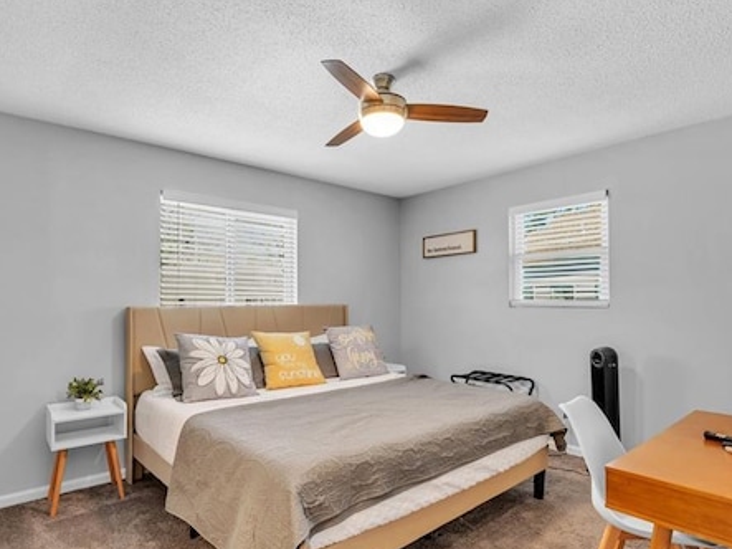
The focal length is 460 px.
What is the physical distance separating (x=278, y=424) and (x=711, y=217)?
10.5 ft

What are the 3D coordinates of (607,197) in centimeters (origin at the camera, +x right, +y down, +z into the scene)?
(191, -60, 384)

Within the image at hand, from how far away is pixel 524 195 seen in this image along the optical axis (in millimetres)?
4348

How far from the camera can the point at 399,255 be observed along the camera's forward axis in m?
5.49

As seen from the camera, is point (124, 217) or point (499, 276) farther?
point (499, 276)

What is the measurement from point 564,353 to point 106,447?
3.59m

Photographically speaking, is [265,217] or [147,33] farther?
[265,217]

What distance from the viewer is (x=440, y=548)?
2.34m

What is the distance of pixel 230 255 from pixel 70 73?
6.02ft

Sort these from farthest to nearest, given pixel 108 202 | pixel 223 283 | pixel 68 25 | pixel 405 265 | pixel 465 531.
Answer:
pixel 405 265, pixel 223 283, pixel 108 202, pixel 465 531, pixel 68 25

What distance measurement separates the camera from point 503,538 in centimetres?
245

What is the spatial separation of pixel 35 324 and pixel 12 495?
1.09 meters

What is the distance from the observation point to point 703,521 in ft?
3.81

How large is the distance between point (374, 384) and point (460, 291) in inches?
69.0

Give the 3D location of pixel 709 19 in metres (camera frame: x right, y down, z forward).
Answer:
(1.49, -1.10, 2.17)

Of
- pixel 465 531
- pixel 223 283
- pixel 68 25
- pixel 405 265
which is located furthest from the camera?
pixel 405 265

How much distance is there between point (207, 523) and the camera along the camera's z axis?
2012 mm

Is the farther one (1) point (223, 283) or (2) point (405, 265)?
(2) point (405, 265)

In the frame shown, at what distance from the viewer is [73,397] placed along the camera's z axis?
2.83 m

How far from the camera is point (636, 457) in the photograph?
1423mm

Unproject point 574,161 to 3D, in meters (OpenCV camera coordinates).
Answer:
(1.73, -0.93, 4.04)

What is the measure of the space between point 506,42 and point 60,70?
226cm

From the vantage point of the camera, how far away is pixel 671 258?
350 centimetres
